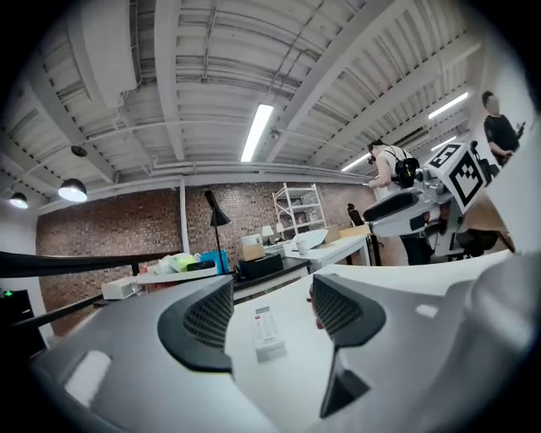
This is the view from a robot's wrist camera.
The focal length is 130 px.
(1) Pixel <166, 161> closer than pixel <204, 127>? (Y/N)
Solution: N
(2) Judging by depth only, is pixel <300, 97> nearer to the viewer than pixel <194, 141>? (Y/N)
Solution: Y
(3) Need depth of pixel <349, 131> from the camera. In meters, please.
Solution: 2.49
